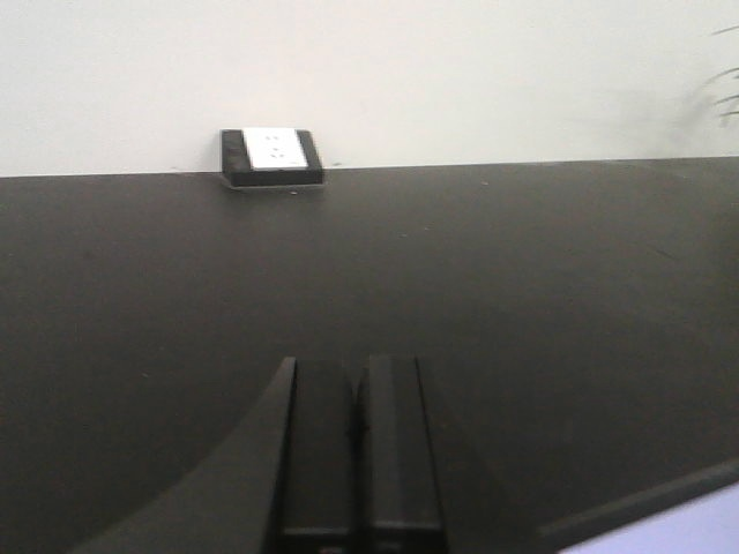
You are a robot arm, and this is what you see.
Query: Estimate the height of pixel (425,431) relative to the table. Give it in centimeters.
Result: 18.8 cm
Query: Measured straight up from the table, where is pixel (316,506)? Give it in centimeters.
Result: 18.6 cm
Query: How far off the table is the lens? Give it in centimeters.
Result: 25.0 cm
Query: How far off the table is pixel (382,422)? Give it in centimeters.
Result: 18.8 cm
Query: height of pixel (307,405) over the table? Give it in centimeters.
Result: 18.5 cm
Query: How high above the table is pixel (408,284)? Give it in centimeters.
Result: 0.0 cm
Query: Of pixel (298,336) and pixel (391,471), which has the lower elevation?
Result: Pixel (298,336)
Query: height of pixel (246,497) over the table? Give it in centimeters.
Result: 19.1 cm
